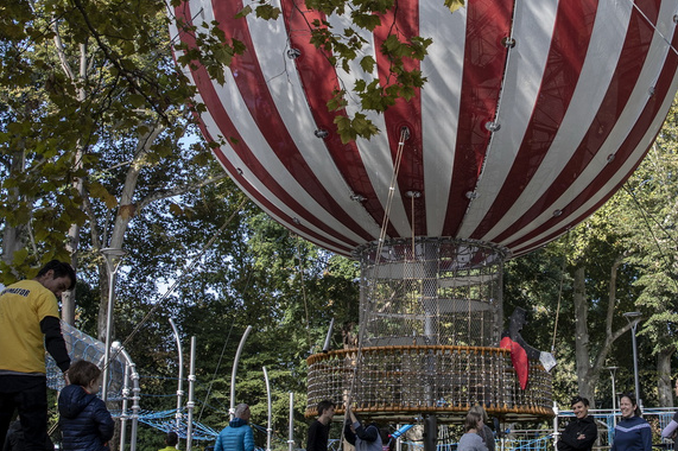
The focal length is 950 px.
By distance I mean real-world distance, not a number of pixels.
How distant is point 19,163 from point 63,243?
2250cm

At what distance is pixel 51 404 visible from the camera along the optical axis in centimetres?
3764

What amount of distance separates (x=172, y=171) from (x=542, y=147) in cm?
2010

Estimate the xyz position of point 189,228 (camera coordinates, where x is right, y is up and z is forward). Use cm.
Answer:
(-531, -10, 3397)

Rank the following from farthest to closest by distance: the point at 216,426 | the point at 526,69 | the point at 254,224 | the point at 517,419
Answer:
the point at 216,426 → the point at 254,224 → the point at 517,419 → the point at 526,69

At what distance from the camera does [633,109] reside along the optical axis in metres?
10.9

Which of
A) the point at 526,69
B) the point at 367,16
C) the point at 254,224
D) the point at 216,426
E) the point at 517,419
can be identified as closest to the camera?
the point at 367,16

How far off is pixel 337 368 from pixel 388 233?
173 cm

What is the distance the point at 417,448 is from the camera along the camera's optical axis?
2557cm

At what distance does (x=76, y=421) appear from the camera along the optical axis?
720cm

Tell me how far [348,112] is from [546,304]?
2454 cm

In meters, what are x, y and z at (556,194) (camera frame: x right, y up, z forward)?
(2.58, 0.37, 11.19)

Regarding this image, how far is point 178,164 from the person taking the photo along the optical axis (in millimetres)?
28976

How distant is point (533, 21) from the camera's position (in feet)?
32.5

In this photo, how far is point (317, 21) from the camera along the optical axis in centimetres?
796

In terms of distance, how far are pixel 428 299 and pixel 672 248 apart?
2269 centimetres

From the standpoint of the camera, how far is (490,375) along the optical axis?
1059cm

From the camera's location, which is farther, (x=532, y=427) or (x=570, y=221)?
(x=532, y=427)

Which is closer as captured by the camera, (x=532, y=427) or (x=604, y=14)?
(x=604, y=14)

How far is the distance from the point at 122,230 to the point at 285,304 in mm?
10524

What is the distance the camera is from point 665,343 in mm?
32962

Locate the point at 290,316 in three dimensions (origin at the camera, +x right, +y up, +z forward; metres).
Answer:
(-1.63, -3.06, 32.15)

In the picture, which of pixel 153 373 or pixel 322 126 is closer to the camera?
pixel 322 126
